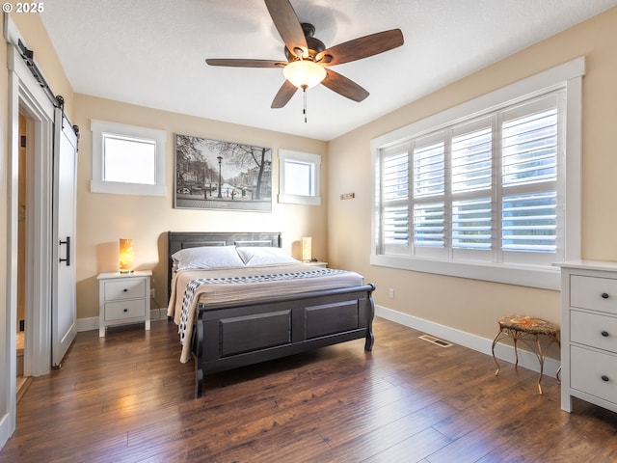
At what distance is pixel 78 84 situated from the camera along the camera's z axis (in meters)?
3.36

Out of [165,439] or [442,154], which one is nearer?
[165,439]

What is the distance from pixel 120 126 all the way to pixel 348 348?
3.78 meters

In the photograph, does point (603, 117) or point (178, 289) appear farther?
point (178, 289)

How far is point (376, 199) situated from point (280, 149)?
178 cm

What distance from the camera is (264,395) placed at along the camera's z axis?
2180 millimetres

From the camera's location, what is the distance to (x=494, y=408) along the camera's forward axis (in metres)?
2.03

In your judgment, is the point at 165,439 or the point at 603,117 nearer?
the point at 165,439

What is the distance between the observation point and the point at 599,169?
87.9 inches

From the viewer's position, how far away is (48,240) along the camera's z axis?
2.43 m

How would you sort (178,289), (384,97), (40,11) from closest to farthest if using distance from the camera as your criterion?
(40,11), (178,289), (384,97)

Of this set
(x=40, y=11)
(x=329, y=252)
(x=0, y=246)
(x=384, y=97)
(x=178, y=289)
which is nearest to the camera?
(x=0, y=246)

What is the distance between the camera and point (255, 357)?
2396mm

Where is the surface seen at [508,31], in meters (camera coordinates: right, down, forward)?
(1.61, -1.61, 2.43)

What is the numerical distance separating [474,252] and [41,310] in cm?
392

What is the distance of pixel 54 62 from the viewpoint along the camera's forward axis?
2.73 metres

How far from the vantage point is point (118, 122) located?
12.4ft

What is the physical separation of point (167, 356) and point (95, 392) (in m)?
0.68

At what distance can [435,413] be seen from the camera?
198cm

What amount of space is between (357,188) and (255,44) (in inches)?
101

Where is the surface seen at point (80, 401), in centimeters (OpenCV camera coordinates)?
(-157, 117, 208)

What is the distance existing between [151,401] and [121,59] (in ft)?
9.78

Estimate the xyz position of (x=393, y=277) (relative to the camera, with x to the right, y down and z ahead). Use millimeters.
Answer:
(1139, 611, 4031)
